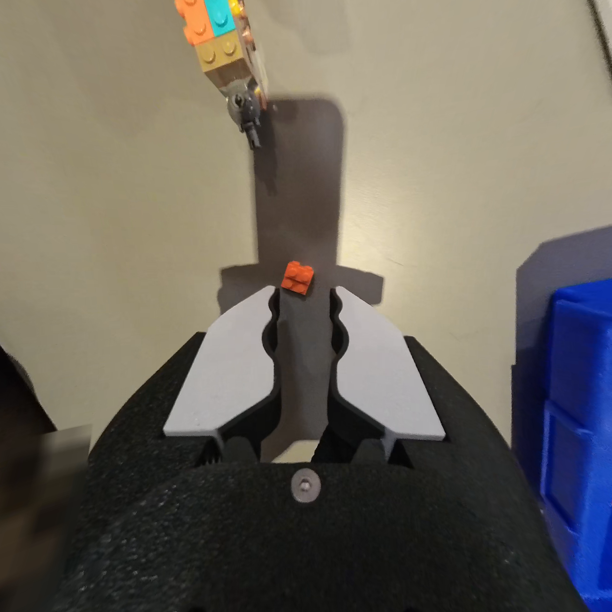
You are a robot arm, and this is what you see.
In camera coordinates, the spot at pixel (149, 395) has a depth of 71 millimetres.
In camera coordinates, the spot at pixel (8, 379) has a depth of 198 millimetres.
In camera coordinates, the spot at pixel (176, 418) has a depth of 65 millimetres.
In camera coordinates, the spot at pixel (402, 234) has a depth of 146 millimetres.
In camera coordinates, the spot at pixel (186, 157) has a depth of 140 millimetres.
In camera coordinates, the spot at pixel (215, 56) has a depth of 94 millimetres.
